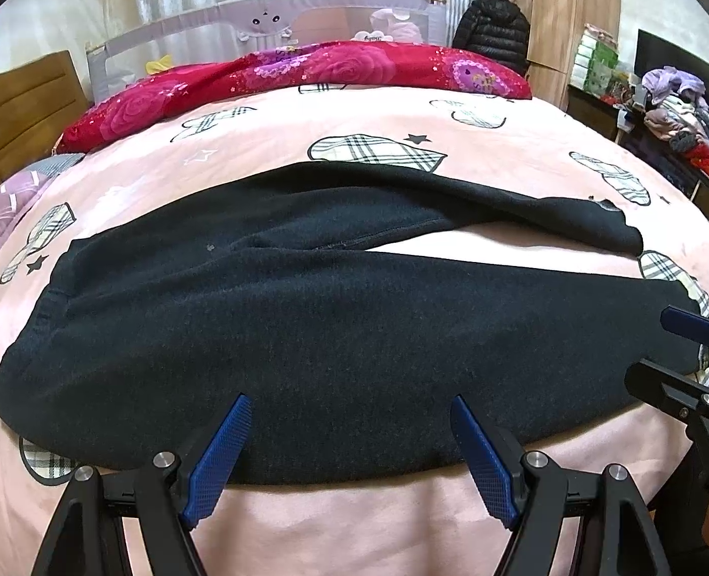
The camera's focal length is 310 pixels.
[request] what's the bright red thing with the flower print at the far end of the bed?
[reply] It's a quilt or blanket, folded into a long strip.
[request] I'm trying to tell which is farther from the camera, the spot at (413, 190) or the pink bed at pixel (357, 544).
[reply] The spot at (413, 190).
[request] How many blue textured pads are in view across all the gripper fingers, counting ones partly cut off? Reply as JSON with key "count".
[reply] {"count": 3}
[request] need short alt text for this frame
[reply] Robot grippers reach toward a pair of dark pants laid out on a pink patterned bed.
